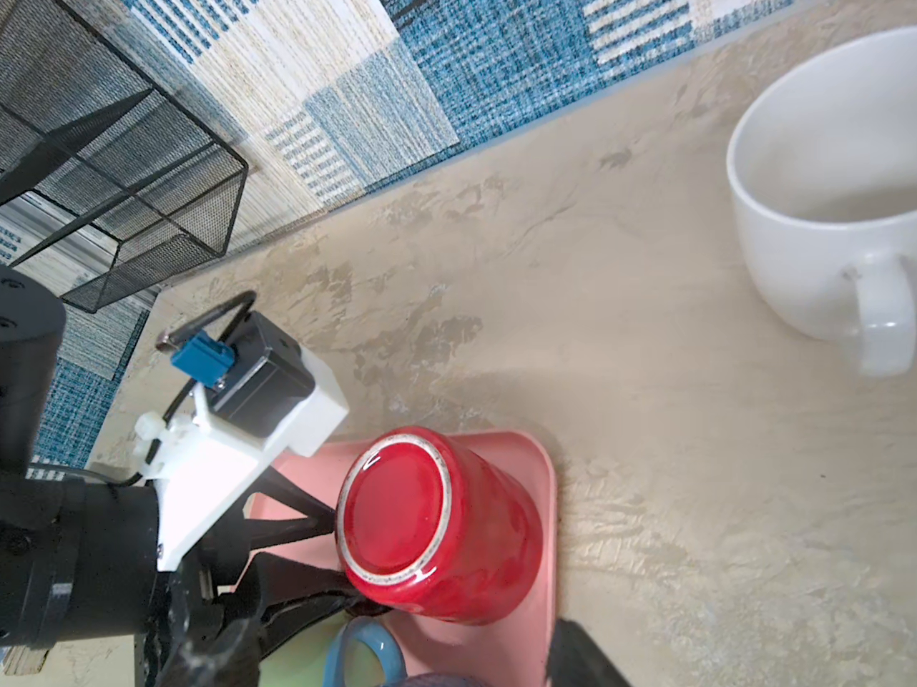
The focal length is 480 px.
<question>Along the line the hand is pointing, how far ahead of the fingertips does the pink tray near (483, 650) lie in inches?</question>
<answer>5 inches</answer>
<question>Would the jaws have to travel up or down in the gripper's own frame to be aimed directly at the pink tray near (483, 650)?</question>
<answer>down</answer>
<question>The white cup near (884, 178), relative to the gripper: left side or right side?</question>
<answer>right</answer>
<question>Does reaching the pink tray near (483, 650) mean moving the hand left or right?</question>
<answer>right</answer>
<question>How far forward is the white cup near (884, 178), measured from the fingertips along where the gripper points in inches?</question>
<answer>7 inches</answer>
